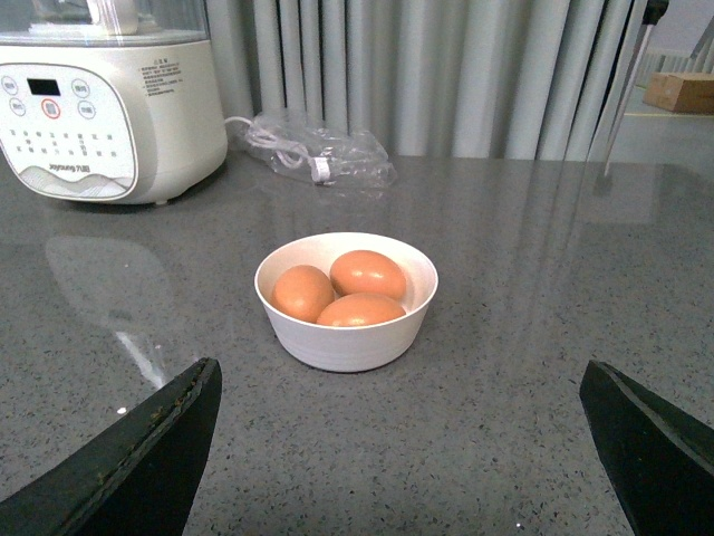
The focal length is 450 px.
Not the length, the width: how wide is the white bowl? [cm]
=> 10.8 centimetres
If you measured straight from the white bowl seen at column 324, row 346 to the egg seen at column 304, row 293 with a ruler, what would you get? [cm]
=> 4.3 centimetres
